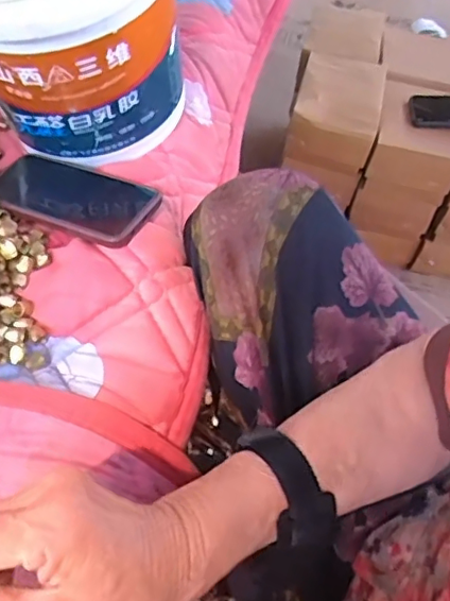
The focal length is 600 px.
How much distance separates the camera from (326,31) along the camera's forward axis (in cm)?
136.1

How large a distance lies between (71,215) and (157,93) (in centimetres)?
14.8

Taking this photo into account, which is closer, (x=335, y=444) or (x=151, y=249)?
(x=335, y=444)

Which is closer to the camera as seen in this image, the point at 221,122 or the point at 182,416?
the point at 182,416

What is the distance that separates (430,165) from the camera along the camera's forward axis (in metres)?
0.977

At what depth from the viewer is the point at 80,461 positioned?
1.295 ft

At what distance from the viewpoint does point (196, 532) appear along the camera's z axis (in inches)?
12.25

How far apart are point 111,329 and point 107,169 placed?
0.574 feet

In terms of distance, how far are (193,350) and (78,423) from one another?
0.348 ft

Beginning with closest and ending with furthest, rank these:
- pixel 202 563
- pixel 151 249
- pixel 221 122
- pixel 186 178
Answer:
pixel 202 563 → pixel 151 249 → pixel 186 178 → pixel 221 122

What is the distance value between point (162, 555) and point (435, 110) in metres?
0.971

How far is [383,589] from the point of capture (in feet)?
1.348

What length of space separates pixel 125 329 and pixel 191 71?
356 mm

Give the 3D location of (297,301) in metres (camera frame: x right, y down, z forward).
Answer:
(0.050, -0.001, 0.422)

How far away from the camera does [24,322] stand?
1.509 feet

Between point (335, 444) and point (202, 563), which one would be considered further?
point (335, 444)

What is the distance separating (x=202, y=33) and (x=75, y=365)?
0.477 metres

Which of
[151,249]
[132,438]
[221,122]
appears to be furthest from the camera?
[221,122]

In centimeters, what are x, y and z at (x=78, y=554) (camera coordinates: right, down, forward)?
(-6.5, 11.1, 27.1)

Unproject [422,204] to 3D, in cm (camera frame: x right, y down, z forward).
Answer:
(34.4, -17.0, 106.0)

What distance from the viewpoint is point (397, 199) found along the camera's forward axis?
3.492ft

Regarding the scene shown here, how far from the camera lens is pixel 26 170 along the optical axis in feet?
1.961

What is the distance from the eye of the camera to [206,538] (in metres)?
0.311
